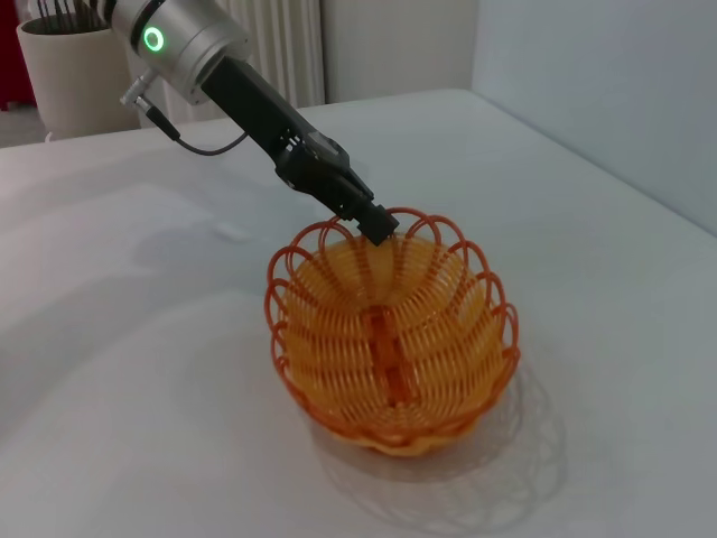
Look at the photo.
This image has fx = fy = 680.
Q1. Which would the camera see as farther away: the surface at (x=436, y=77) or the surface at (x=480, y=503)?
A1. the surface at (x=436, y=77)

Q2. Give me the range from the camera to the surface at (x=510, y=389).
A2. 14.3 inches

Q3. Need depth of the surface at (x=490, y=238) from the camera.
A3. 19.8 inches

